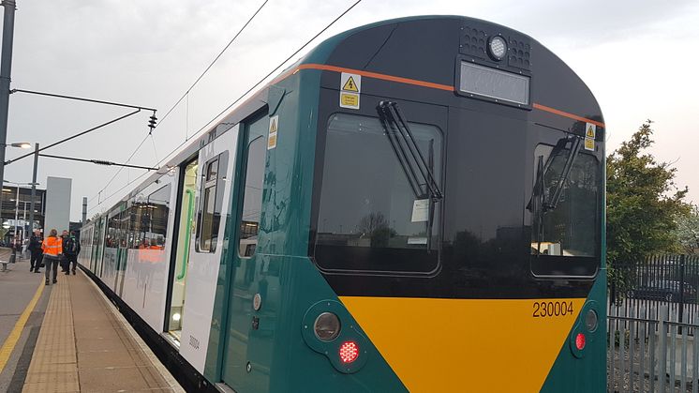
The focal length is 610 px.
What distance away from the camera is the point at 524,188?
3.77m

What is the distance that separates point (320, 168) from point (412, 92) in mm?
721

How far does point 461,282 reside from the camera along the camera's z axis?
3.49 m

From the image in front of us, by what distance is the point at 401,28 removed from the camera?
3547 mm

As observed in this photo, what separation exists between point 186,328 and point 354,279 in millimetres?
2566

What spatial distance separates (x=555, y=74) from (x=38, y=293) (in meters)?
14.9

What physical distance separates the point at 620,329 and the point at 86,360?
5742mm

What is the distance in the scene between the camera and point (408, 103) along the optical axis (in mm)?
3492

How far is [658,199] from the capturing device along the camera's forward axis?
13062 millimetres

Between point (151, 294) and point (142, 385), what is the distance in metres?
2.21

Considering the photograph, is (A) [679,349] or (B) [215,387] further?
(A) [679,349]

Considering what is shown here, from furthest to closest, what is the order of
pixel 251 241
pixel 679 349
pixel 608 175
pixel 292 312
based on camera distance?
pixel 608 175, pixel 679 349, pixel 251 241, pixel 292 312

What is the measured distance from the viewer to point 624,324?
626 centimetres

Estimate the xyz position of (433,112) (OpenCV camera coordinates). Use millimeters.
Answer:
(487, -490, 3561)

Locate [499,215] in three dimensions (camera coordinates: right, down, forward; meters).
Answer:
(0.90, 0.11, 3.67)

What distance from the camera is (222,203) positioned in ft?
15.1

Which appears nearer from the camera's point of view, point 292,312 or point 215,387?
point 292,312

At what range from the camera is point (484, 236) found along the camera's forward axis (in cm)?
361

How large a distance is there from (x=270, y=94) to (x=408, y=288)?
4.88 ft

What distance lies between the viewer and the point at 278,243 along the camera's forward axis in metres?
3.38

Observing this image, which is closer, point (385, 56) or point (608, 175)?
point (385, 56)

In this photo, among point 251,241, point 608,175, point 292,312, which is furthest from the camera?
point 608,175

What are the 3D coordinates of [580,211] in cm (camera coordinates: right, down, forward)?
(155, 10, 411)
